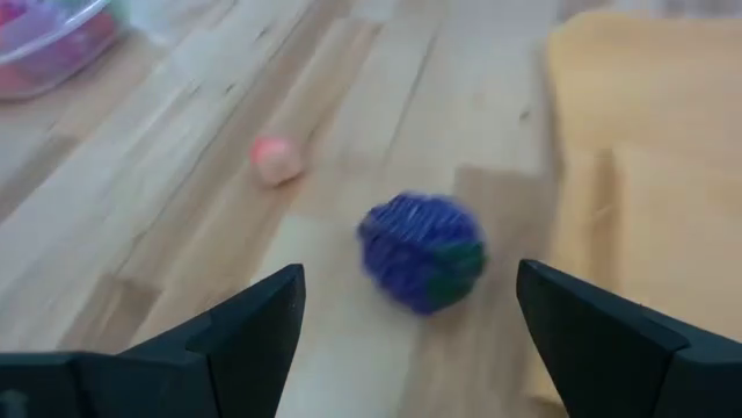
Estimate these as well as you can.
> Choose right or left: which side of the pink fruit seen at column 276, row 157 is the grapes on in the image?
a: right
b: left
a
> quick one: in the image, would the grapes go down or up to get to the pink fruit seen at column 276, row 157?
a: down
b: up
b
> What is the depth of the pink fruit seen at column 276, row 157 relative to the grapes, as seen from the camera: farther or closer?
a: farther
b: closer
a
